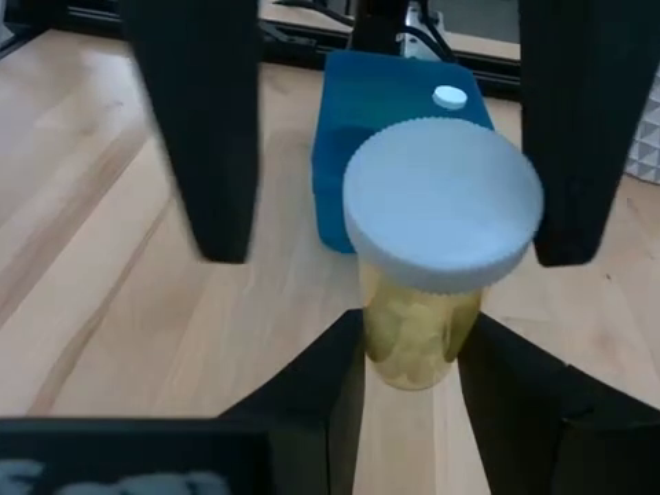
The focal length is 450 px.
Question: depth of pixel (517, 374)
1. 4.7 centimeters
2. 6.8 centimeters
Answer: 2. 6.8 centimeters

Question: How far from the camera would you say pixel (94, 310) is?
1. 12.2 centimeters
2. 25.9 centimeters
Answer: 2. 25.9 centimeters

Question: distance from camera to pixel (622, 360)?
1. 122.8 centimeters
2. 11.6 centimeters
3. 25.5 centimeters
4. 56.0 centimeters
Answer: 3. 25.5 centimeters

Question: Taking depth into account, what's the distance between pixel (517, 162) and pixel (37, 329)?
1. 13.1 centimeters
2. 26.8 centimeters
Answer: 2. 26.8 centimeters

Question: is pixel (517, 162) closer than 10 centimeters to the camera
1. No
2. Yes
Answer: 2. Yes

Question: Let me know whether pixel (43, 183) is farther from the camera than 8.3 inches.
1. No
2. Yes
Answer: 2. Yes

